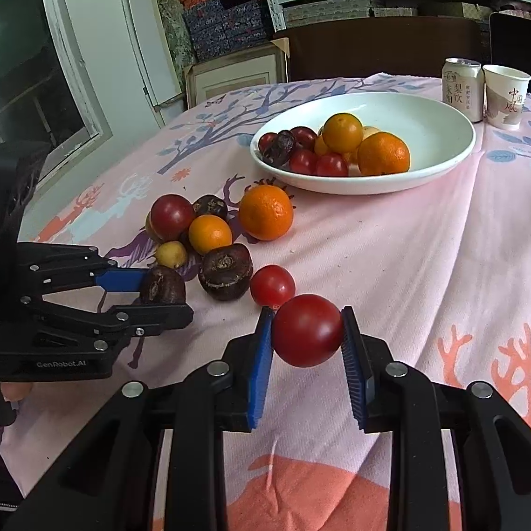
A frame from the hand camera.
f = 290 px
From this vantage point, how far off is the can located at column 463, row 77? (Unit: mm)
298 millimetres
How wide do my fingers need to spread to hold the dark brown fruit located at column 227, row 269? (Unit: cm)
4.0 centimetres
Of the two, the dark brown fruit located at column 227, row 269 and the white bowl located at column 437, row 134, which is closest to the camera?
the dark brown fruit
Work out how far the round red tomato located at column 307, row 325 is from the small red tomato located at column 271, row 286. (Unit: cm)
7.6 centimetres
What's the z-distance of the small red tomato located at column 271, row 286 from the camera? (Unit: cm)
17.6 centimetres
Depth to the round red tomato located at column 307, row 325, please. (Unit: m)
0.104 metres
